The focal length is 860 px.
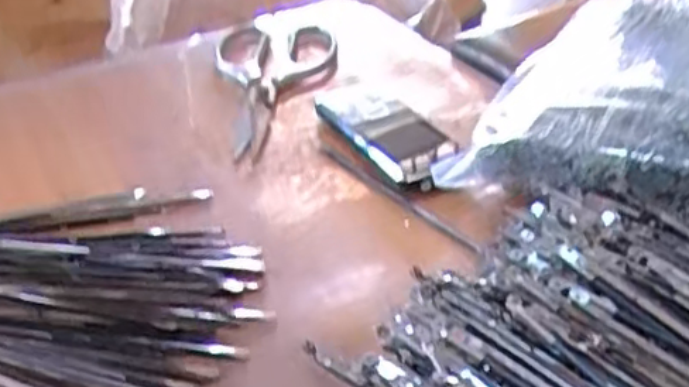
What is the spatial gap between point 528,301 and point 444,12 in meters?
0.535

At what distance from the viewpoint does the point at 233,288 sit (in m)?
0.451

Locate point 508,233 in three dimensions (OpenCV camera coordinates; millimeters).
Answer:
(82, 20, 434)

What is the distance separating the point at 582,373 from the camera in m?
0.345

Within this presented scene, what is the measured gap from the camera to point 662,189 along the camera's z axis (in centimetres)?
46.5

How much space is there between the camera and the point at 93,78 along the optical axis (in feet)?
2.204

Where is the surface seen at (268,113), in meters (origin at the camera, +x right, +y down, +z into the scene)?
(-0.054, -0.057, 0.611)

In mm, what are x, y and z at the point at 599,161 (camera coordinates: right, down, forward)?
(134, -17, 459)

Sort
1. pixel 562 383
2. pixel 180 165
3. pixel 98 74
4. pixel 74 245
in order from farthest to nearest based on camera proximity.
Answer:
1. pixel 98 74
2. pixel 180 165
3. pixel 74 245
4. pixel 562 383

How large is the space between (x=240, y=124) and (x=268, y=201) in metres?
0.094

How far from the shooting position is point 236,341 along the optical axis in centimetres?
41.9

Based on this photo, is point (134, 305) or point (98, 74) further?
point (98, 74)

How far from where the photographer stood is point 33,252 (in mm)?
470

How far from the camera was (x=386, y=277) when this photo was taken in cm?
45.5

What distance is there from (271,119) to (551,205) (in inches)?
9.58

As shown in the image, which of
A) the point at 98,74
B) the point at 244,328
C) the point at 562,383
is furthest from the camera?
the point at 98,74

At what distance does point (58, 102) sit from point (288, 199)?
22.2 centimetres

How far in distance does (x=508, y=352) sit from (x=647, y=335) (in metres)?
0.055

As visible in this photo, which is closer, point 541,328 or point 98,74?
point 541,328

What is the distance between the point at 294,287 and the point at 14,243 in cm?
15.9

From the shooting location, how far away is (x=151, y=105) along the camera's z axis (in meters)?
0.609

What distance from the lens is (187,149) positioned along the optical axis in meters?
0.572
